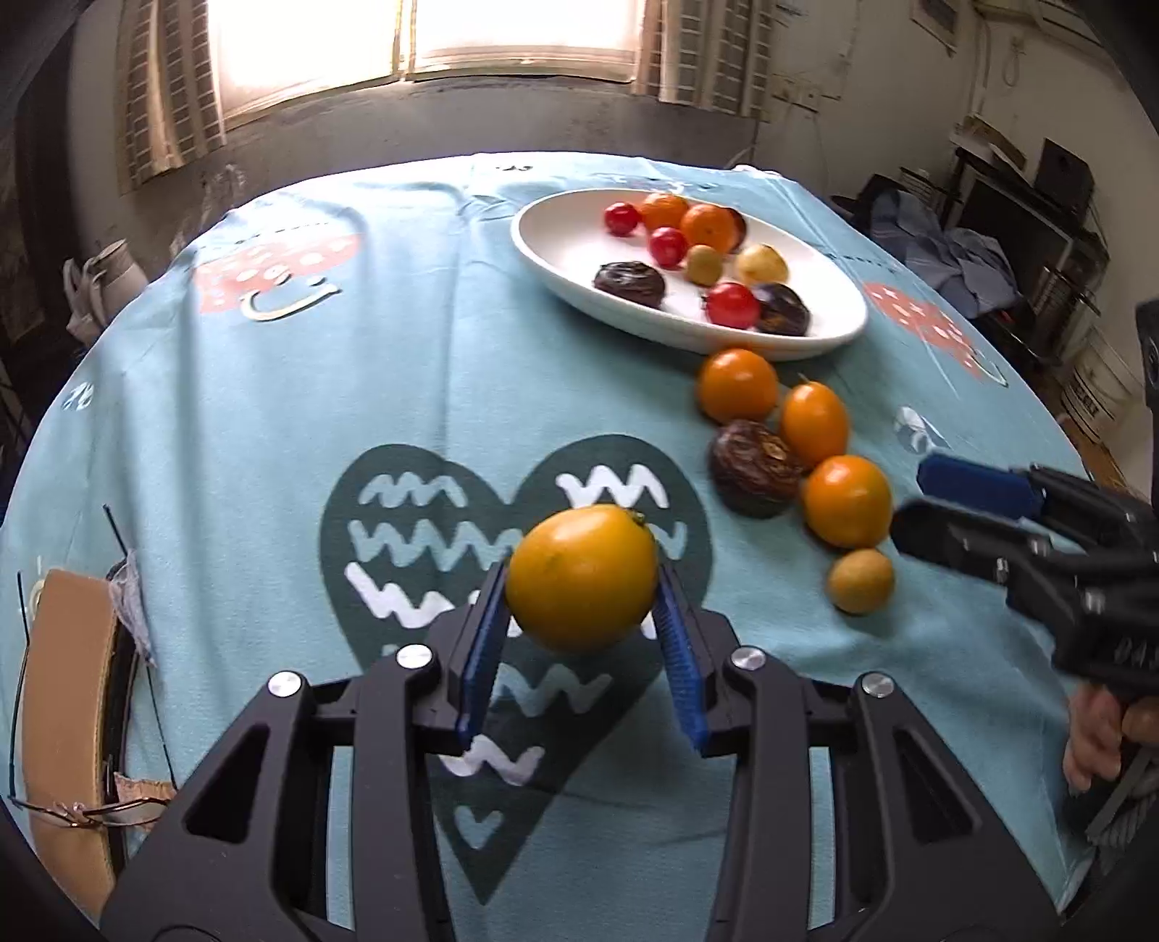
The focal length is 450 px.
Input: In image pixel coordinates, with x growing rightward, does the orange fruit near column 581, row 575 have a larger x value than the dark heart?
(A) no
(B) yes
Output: B
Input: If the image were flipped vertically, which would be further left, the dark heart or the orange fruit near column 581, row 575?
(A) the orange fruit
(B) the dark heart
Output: B
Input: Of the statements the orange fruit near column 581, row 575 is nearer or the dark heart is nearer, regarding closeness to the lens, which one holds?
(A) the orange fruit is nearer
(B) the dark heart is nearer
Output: A
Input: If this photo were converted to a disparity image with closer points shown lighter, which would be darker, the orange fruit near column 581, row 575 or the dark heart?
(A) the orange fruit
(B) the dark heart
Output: B
